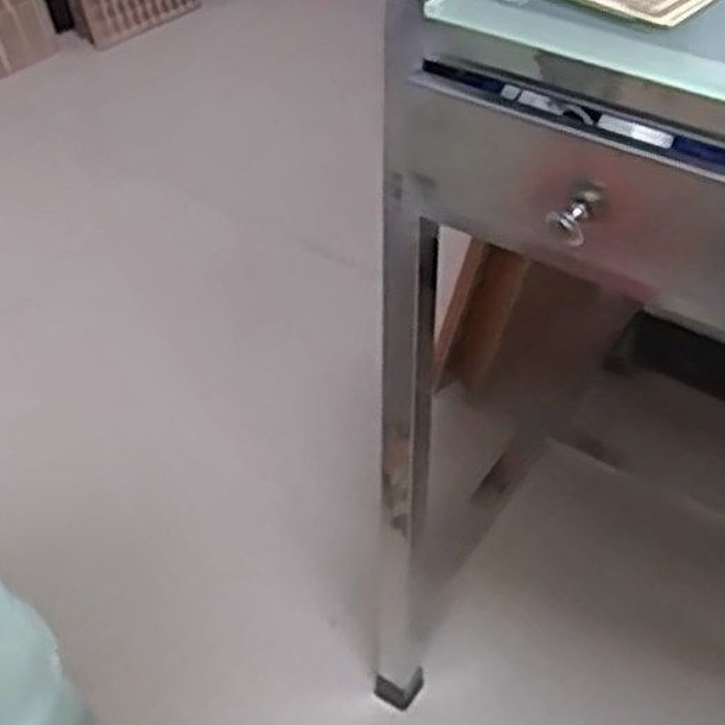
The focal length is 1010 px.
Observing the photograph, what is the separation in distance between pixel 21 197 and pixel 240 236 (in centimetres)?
45.6

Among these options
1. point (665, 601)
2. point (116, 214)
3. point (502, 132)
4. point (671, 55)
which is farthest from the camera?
point (116, 214)

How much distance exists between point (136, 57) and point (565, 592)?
1.534m

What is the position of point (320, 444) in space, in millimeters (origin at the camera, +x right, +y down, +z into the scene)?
(-78, 160, 2097)

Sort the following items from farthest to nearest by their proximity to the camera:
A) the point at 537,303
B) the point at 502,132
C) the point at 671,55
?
the point at 537,303, the point at 502,132, the point at 671,55

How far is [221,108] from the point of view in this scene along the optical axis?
7.646 feet

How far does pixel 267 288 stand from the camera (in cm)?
226.3

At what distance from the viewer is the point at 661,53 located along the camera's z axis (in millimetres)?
523

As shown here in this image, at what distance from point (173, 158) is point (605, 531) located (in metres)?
1.447

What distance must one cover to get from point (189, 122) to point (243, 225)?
0.276 meters

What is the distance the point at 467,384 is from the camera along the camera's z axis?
4.554 ft

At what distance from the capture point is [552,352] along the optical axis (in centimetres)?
138.4

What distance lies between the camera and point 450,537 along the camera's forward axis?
138.0 cm

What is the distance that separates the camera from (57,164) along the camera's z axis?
2210 mm

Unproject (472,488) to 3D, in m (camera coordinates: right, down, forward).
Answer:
(0.150, 0.165, 1.382)

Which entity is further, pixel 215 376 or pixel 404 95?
pixel 215 376

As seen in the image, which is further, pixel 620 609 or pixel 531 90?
pixel 620 609

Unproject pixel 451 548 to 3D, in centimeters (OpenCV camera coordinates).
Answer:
(12.2, 24.2, 138.1)

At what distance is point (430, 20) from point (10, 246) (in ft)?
5.749

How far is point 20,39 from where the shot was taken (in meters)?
2.017

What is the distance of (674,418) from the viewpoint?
1.341m

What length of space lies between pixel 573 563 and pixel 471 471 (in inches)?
7.17

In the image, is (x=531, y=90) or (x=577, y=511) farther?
(x=577, y=511)
